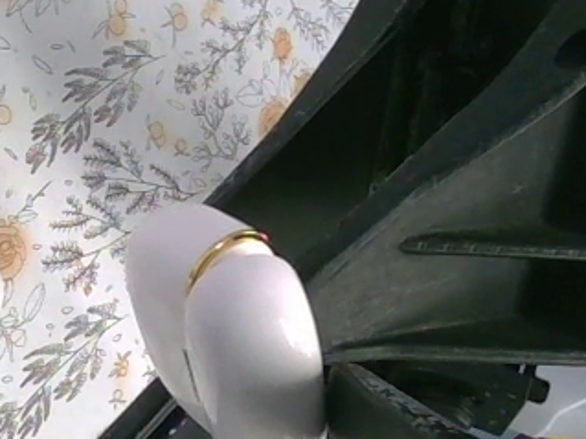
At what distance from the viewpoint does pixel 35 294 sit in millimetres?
371

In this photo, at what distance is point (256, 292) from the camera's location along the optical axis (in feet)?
0.444

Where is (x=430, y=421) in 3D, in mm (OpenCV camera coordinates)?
(19, 29, 115)

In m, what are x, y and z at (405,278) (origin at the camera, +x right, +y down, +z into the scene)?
(0.021, 0.012, 0.162)

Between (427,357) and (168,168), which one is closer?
(427,357)

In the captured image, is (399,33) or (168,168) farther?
(168,168)

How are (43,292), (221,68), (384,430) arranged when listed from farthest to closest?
(221,68) → (43,292) → (384,430)

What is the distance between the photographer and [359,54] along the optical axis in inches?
7.43

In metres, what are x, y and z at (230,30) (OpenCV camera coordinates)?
(-0.040, -0.114, 0.489)

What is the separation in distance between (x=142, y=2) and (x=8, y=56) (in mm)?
96

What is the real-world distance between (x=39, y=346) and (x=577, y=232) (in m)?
0.273

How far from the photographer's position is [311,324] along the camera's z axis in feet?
0.468

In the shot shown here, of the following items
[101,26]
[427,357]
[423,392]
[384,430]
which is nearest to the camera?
[384,430]

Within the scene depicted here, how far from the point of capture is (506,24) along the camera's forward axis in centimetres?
19.6

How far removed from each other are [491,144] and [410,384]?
12.34 inches

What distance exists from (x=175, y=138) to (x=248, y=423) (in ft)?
1.074

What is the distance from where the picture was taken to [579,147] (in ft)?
0.565

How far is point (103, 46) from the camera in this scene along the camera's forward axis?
0.409 m

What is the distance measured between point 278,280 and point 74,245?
0.275 m

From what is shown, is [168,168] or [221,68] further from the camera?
[221,68]

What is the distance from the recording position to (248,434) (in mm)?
141

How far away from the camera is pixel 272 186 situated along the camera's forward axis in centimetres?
18.3
